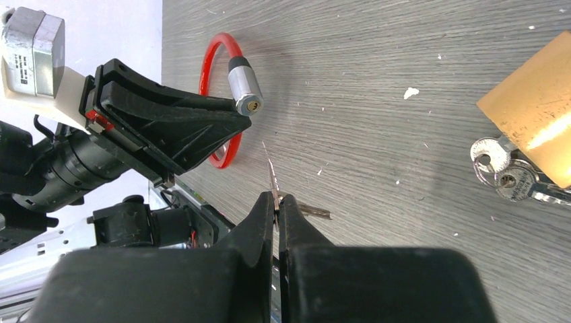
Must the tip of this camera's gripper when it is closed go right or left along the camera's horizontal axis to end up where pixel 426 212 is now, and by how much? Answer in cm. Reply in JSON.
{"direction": "right", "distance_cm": 10.0}

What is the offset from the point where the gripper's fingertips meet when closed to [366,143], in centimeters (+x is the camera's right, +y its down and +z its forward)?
(6.9, -3.5, 7.9)

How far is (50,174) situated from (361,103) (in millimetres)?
257

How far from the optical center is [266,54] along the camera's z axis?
1.068 feet

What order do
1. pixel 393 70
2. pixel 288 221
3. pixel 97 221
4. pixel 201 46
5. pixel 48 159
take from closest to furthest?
pixel 288 221
pixel 393 70
pixel 48 159
pixel 97 221
pixel 201 46

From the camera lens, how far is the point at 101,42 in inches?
24.40

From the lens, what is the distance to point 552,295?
146 mm

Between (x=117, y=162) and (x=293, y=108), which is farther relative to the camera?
(x=293, y=108)

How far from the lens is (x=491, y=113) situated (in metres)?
0.149

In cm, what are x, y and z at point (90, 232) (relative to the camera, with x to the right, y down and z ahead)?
(-27.1, 9.5, 40.8)

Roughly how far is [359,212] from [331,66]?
0.127 m

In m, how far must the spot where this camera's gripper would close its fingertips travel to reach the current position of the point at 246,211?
0.240

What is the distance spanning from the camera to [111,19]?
62.1 centimetres

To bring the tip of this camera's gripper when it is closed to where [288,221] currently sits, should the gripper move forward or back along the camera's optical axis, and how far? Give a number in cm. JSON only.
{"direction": "back", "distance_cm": 4.6}

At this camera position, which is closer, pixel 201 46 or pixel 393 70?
pixel 393 70

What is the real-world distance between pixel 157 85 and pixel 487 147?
0.825ft

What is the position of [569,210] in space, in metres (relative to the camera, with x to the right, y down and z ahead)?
(0.139, 0.022, 0.139)

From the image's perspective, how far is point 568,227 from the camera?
140mm

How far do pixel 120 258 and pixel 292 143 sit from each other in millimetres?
269

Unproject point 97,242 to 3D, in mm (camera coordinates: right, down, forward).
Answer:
(-259, 109, 405)

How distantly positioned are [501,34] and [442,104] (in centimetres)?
4.6

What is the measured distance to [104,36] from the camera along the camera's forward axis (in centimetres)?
62.1

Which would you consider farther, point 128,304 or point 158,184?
point 158,184

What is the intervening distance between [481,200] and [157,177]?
0.243 m

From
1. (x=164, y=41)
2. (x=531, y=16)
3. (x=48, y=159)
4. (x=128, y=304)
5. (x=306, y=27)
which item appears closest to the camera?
(x=128, y=304)

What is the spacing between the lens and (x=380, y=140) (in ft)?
0.717

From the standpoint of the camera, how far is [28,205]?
0.247m
